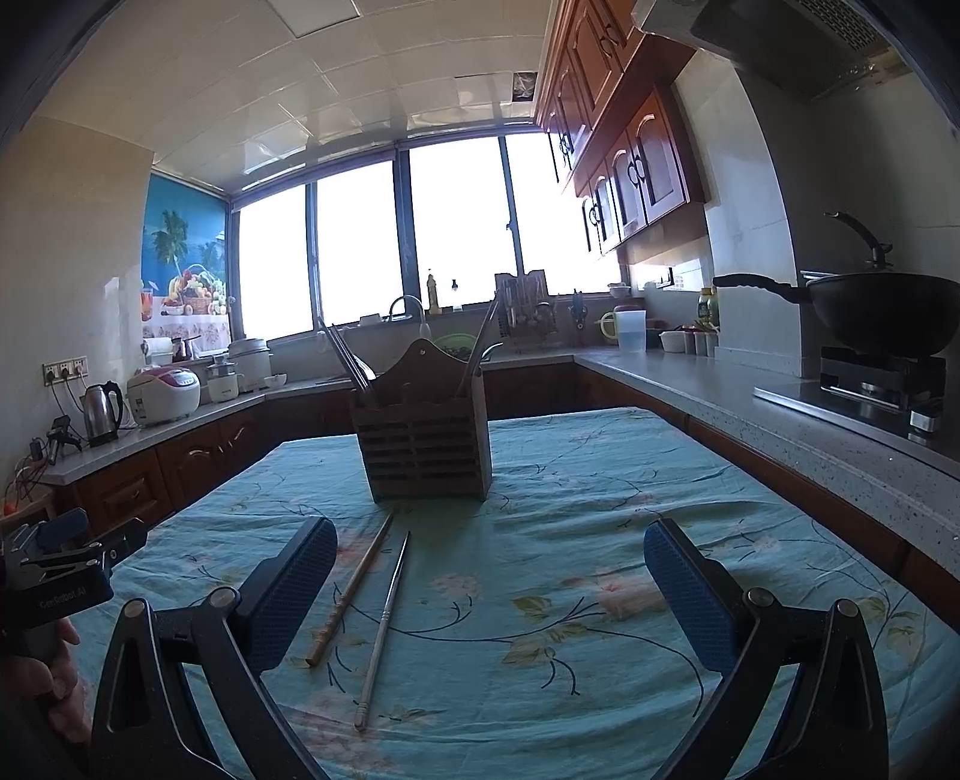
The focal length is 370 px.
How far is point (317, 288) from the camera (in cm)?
212.7
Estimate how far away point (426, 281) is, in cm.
193.1
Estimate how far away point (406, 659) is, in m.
0.19
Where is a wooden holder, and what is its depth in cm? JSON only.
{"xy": [425, 445], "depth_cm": 40.6}
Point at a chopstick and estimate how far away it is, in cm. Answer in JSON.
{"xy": [331, 626], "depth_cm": 21.2}
